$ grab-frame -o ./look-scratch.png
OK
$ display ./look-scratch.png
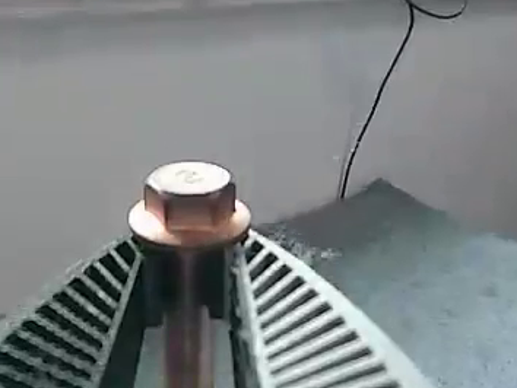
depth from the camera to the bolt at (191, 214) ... 121 millimeters.
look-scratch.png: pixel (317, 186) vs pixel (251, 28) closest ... Pixel (251, 28).
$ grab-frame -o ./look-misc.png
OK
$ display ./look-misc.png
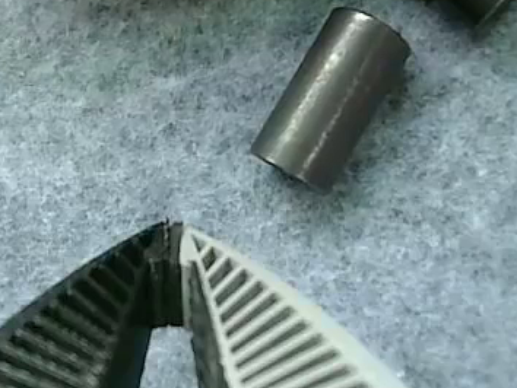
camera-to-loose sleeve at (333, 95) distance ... 122 millimeters.
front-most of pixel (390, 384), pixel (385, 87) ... Pixel (390, 384).
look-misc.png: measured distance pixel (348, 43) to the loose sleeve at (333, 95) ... 10 millimeters.
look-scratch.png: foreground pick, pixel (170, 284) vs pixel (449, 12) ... Pixel (170, 284).
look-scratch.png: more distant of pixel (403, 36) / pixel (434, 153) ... Pixel (434, 153).
